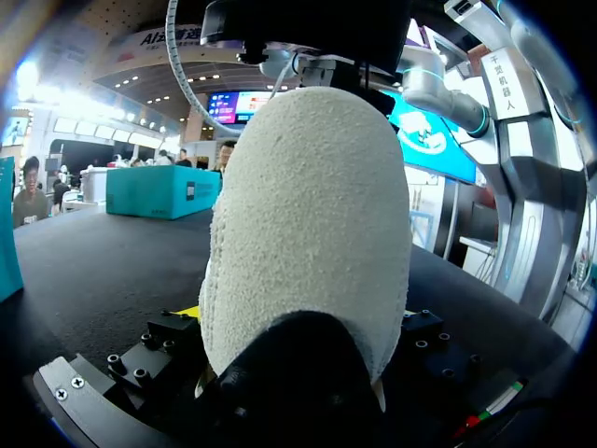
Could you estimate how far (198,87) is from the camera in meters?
5.058

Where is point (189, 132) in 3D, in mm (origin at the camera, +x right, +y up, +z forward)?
(-3671, 3295, 5454)

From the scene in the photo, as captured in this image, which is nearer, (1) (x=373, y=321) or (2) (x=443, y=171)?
(1) (x=373, y=321)

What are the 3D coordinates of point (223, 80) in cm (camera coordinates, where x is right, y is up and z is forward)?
(-264.8, 530.1, 526.1)

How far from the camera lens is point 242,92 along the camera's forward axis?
596.5 centimetres

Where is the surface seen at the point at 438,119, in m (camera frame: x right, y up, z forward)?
(1.301, 0.996, 1.258)

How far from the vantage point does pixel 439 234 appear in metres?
1.681

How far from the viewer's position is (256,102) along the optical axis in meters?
6.191

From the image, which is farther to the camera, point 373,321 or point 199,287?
point 199,287

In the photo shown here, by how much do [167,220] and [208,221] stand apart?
0.360 ft

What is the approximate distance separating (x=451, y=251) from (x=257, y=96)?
7608 millimetres

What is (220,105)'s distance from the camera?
19.320ft

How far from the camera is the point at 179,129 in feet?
17.573

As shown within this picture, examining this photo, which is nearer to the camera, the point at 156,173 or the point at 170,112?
the point at 156,173

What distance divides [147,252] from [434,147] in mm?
1928

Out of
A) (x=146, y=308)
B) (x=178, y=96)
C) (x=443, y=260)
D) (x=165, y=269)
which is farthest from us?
(x=178, y=96)

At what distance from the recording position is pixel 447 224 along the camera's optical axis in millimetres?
1626

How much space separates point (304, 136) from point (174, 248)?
28.4 centimetres

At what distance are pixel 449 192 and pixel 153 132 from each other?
7.675 m

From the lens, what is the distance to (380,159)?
0.053 meters

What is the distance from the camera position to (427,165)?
133.4 cm

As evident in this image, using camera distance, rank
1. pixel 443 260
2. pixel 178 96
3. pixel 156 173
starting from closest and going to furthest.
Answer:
1. pixel 443 260
2. pixel 156 173
3. pixel 178 96

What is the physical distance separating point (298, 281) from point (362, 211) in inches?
0.97
